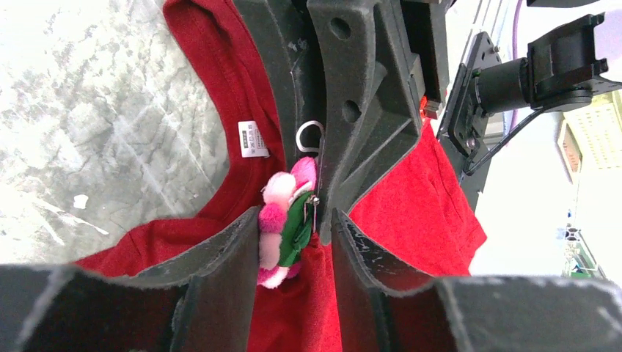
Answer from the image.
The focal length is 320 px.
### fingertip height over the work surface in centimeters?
about 8.3 cm

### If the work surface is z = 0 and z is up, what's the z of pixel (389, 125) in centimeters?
about 10.8 cm

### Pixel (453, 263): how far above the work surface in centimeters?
about 2.0 cm

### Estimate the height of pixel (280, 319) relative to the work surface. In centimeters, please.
about 2.3 cm

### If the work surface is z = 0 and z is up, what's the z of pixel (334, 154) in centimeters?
about 10.4 cm

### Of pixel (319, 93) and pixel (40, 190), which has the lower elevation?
pixel (40, 190)

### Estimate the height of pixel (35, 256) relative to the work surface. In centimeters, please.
about 0.0 cm

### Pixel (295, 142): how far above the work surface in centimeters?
about 8.3 cm

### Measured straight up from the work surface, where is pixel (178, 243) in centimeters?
about 1.7 cm

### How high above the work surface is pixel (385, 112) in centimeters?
about 10.6 cm

